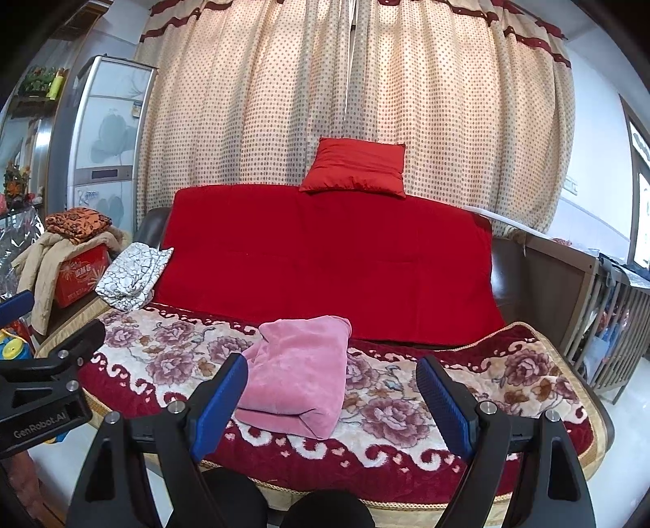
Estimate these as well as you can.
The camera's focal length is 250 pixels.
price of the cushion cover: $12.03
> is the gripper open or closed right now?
the gripper is open.
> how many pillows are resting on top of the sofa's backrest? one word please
one
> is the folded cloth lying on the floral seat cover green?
no, it's pink
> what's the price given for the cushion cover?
the cushion cover is $12.03.
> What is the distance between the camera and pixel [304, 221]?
887 mm
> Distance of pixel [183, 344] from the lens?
589 mm
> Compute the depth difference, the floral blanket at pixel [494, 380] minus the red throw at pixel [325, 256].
-306 mm
